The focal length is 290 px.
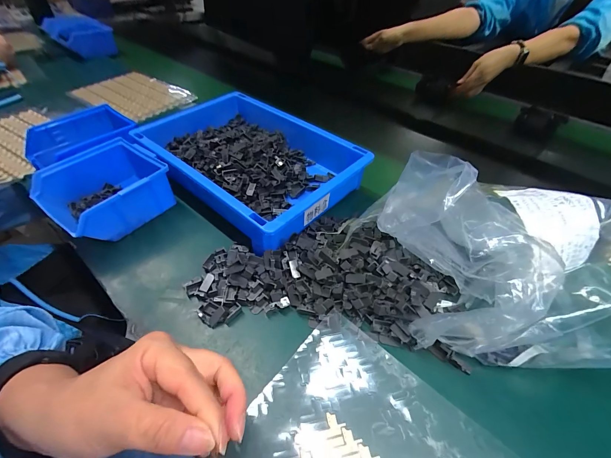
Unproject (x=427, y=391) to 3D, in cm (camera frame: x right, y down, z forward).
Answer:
(11.2, 14.9, 26.5)

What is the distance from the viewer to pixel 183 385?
0.551 ft

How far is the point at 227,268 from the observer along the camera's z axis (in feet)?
1.107

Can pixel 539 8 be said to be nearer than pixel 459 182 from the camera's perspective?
No

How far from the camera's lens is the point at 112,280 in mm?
324

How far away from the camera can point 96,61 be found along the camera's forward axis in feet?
2.254

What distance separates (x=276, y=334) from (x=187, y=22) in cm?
92.6

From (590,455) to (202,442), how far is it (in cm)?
30.6

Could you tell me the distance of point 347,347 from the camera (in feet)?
0.950

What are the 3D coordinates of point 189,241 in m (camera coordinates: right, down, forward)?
(-0.150, 0.016, 0.372)

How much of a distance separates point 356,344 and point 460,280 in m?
0.129

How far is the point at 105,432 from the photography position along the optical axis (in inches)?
5.84

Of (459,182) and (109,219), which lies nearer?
(459,182)

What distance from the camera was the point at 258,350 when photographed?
292mm

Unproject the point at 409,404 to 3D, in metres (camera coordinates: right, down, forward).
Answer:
(0.092, 0.157, 0.257)

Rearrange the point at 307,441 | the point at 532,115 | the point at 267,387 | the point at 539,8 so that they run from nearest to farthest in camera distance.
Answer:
the point at 307,441 → the point at 267,387 → the point at 532,115 → the point at 539,8

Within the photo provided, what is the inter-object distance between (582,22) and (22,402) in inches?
42.39

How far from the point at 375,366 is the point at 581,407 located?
181mm

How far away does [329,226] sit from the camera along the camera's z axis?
0.389 m

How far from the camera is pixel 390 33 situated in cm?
71.9

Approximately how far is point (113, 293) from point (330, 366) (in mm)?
246

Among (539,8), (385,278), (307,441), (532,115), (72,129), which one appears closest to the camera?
(307,441)

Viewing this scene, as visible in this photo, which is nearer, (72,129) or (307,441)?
(307,441)
